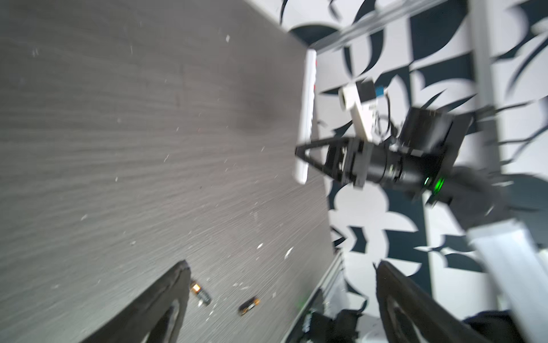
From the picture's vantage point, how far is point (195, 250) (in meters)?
0.283

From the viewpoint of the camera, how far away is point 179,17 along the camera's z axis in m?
0.292

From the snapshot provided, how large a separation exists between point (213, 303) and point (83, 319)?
6.15 inches

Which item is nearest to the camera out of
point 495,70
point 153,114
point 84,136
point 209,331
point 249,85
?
point 84,136

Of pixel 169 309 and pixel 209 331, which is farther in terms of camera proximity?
pixel 209 331

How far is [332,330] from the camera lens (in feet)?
1.521

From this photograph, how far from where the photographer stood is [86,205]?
19.5 cm

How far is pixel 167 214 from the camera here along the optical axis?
0.842 ft

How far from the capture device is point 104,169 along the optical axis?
0.208 meters

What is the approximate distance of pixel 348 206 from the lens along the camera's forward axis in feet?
2.408

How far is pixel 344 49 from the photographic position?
2.252 ft

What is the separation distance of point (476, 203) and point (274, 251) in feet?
1.155

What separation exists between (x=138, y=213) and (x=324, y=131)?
65.4 cm

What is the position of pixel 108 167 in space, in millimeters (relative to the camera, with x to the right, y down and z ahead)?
(-190, 3, 210)

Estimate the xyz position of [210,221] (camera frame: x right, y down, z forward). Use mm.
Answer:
(-113, 86, 309)

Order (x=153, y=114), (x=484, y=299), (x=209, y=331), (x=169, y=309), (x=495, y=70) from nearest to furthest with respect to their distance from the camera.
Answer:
(x=169, y=309) → (x=153, y=114) → (x=209, y=331) → (x=495, y=70) → (x=484, y=299)

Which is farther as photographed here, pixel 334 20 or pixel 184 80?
pixel 334 20

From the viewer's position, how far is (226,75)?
359 mm

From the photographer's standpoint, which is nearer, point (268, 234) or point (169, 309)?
point (169, 309)

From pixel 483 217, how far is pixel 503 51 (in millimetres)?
504

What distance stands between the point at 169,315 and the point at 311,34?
2.480 ft

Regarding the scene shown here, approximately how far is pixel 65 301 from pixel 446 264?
0.832 m

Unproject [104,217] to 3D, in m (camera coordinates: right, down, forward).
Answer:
(-0.189, 0.054, 0.205)
